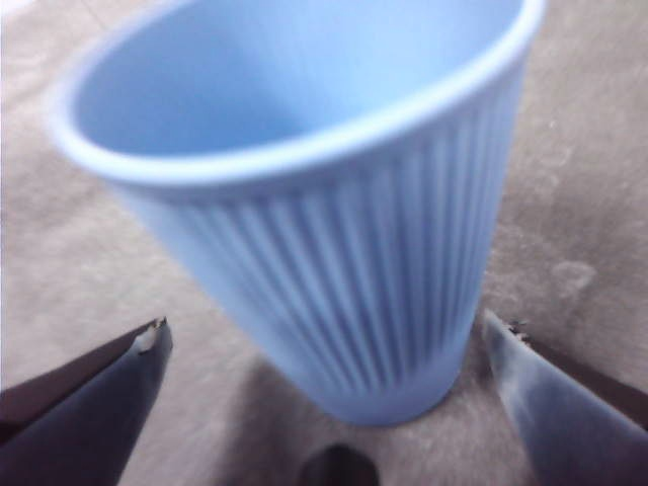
- 3D dist the point at (x=379, y=322) to the point at (x=583, y=187) (cm): 14.3
- 3D dist the point at (x=97, y=65) to the point at (x=507, y=197) (cm): 15.4
- 3D dist the point at (x=464, y=344) to the point at (x=583, y=108) (cm): 15.5
- the point at (x=26, y=308) depth estimate (cm): 20.4
- the point at (x=583, y=108) depth beyond the point at (x=507, y=197) (cm): 2.9
- distance from camera to the point at (x=464, y=344) (cm): 12.1
